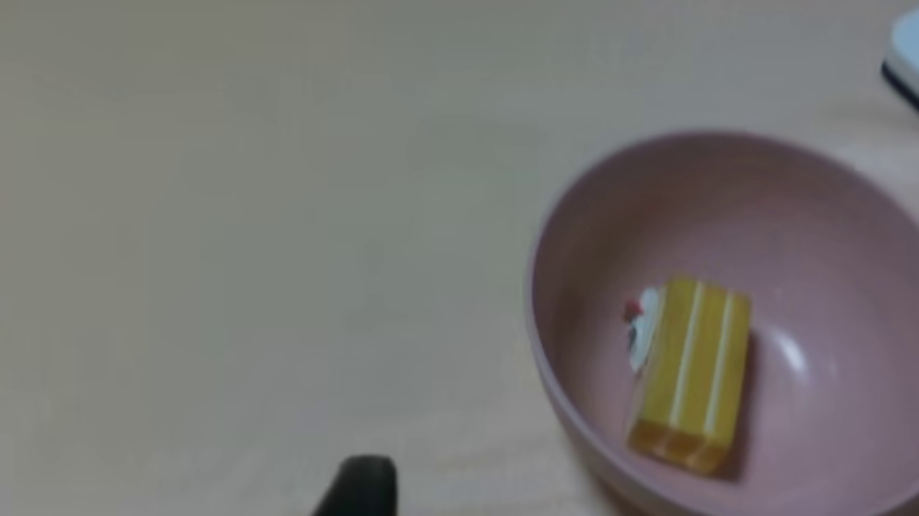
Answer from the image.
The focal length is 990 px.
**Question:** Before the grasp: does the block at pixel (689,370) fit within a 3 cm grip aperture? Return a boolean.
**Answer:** false

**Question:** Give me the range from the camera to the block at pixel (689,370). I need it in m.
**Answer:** 0.373 m

